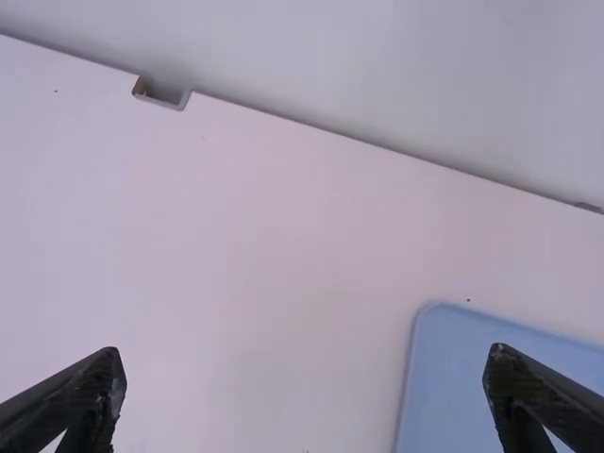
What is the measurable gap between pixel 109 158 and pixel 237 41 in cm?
18.8

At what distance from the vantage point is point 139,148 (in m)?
0.415

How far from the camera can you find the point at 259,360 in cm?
36.4

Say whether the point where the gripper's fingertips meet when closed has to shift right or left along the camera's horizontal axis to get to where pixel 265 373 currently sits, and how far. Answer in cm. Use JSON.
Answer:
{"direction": "left", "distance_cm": 3.7}

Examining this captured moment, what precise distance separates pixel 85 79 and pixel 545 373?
51.4cm

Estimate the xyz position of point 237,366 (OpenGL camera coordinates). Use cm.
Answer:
(-6.4, -13.2, -35.9)

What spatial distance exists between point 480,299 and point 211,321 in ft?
0.975

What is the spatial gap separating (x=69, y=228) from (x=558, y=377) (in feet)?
1.382

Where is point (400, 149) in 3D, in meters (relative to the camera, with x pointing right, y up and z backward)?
(0.129, 0.108, -0.490)

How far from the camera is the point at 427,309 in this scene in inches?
15.80

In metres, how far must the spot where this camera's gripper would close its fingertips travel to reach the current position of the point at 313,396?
0.295

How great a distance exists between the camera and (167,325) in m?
0.362

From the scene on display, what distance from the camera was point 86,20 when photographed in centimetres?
41.3

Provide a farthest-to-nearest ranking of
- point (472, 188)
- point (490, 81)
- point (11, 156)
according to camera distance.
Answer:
point (472, 188)
point (11, 156)
point (490, 81)

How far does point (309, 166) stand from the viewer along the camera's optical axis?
0.440m

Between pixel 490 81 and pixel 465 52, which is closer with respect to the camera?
pixel 465 52

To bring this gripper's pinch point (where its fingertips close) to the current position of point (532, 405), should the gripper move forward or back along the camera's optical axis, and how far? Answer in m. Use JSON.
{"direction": "back", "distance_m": 0.020}

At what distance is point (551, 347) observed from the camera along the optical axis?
41.0cm

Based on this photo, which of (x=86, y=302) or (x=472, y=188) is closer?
(x=86, y=302)

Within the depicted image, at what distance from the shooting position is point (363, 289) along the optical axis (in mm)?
402

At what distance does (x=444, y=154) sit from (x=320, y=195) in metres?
0.179

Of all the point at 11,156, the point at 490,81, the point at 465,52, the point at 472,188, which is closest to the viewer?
the point at 465,52

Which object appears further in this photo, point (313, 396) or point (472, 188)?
point (472, 188)

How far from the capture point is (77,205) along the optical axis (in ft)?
1.263

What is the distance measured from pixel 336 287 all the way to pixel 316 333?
5.3cm

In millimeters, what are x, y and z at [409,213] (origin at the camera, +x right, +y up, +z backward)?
(125, 20, -440)

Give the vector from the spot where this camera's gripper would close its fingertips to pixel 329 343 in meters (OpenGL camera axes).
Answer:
(0.026, -0.081, -0.284)
